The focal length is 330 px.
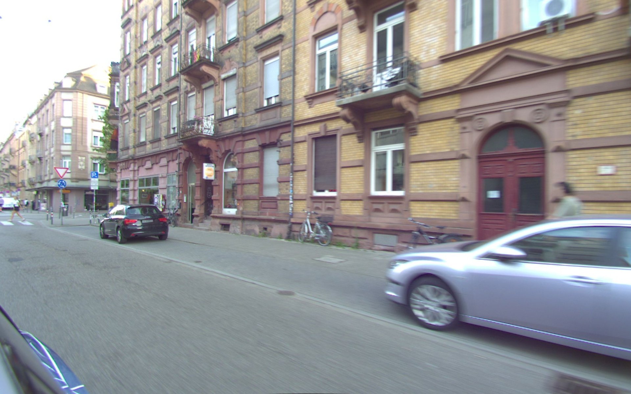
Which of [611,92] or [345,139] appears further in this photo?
[345,139]

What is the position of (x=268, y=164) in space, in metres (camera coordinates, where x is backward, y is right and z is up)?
(-14.11, -1.83, 1.34)

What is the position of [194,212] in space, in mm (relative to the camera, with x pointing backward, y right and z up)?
(-19125, -6752, -930)

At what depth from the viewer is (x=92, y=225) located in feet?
69.9

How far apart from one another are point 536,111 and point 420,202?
3.37 metres

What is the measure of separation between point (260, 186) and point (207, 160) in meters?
4.98

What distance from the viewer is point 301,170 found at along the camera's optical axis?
12.3m

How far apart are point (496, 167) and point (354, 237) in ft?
14.6

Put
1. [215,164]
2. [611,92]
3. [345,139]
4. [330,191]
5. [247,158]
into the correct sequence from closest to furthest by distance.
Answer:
[611,92], [345,139], [330,191], [247,158], [215,164]

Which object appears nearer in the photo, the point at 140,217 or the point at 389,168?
the point at 389,168

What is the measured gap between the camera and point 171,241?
42.0 ft

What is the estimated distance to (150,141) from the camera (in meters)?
22.0

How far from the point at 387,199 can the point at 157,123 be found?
1798 cm

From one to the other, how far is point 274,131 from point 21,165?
76606mm

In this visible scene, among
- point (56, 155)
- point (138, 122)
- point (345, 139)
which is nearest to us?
point (345, 139)

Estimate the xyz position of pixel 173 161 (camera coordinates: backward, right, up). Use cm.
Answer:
(-1975, -828, 200)

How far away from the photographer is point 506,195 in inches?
314

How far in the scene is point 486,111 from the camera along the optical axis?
801 cm

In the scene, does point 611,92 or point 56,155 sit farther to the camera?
point 56,155

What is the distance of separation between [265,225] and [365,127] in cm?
581

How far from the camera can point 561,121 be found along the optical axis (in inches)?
276

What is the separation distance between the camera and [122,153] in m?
25.2

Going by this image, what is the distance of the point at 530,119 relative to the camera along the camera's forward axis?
7.41 metres
